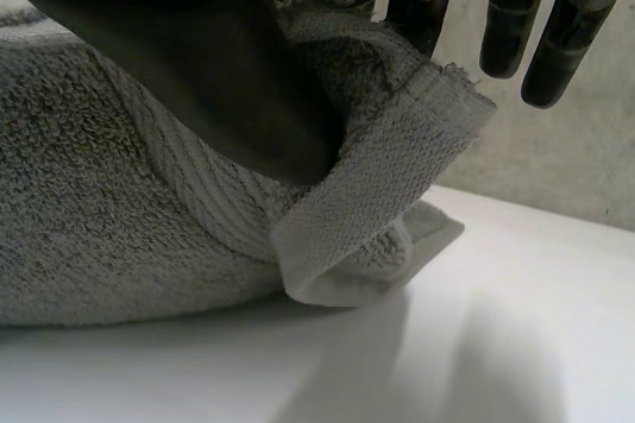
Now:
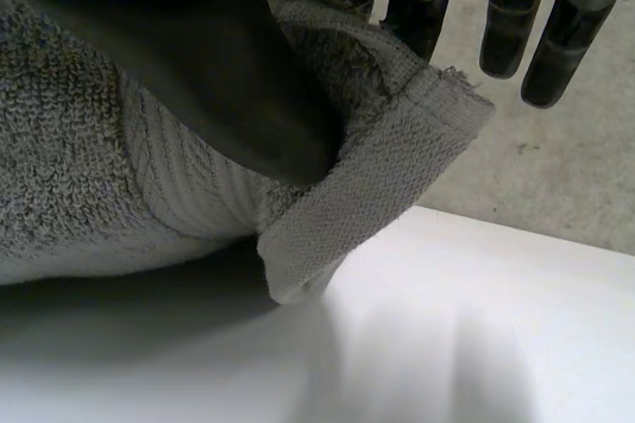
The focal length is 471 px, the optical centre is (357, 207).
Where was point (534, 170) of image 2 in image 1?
out of view
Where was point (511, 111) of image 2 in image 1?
[630, 107]
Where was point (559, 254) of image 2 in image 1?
out of view
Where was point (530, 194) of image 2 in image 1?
out of view
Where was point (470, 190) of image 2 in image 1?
[580, 190]
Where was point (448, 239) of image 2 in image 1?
[564, 239]
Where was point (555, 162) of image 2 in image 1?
out of view
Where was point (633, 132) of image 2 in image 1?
out of view
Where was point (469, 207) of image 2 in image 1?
[578, 207]
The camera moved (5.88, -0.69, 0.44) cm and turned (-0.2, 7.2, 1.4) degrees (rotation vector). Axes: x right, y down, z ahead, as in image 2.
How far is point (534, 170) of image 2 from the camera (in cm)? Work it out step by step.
In image 1: out of view, so can't triangulate
Estimated depth ≈ 61.0 cm
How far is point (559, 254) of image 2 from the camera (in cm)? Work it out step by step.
In image 1: out of view, so can't triangulate
Estimated depth ≈ 54.9 cm
